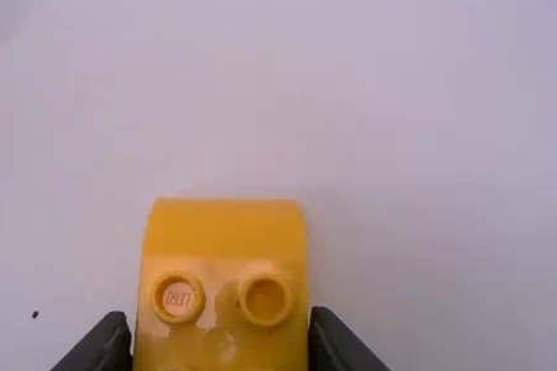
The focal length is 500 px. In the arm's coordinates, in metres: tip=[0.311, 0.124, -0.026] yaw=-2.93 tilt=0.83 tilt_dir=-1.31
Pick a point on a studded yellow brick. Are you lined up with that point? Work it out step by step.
Studded yellow brick: pixel (221, 341)
Where the gripper would land if it went straight down: (220, 337)
Gap right in the image ≈ 0.001 m
Gap up in the image ≈ -0.001 m
Image right, in the arm's axes = (cos(yaw), sin(yaw)) = (cos(-2.93), sin(-2.93)) = (-0.978, -0.210)
Image up, in the arm's axes = (-sin(yaw), cos(yaw)) = (0.210, -0.978)
Move = gap right * image right + gap up * image up = 0.001 * (-0.978, -0.210) + (-0.001) * (0.210, -0.978) = (-0.001, 0.001) m
New position = tip + move = (0.311, 0.124) + (-0.001, 0.001) = (0.310, 0.125) m
Length of the move = sqrt((-0.001)^2 + 0.001^2) = 0.001 m
Lined up (within 0.02 m)? 0.001 < 0.02, so yes
